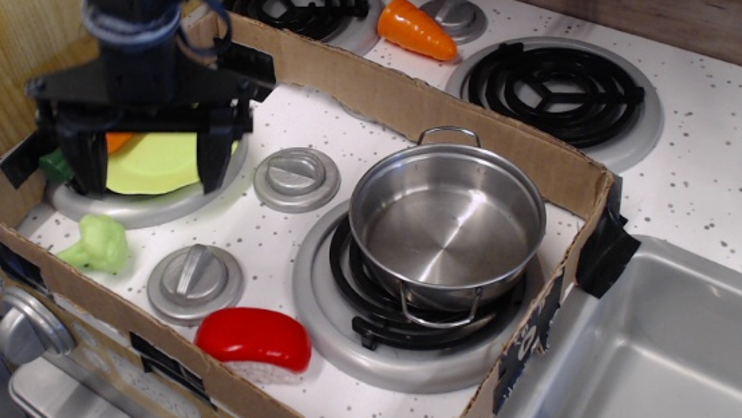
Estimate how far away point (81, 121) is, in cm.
37.9
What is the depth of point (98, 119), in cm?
38.1
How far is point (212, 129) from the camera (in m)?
0.379
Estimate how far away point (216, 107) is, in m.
0.382
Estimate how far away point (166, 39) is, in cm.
33.2
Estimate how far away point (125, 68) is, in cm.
34.7
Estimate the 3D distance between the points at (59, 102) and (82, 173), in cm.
3.9
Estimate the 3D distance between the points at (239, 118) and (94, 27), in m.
0.086
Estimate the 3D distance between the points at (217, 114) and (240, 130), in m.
0.016
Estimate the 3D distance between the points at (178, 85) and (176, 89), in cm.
0.3
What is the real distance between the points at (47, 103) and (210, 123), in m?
0.075
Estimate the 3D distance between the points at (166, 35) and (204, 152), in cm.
7.4
